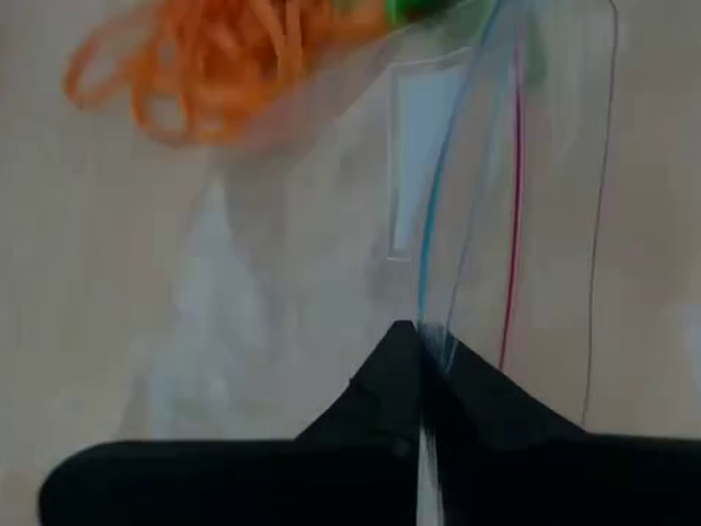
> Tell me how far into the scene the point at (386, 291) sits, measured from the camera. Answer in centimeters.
19.9 cm
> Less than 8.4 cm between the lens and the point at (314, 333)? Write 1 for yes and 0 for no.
0
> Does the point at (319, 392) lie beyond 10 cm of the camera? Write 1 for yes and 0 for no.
1
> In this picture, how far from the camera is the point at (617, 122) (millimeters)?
201 mm
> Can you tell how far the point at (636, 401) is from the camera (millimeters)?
177 mm
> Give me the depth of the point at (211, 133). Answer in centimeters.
22.3 cm
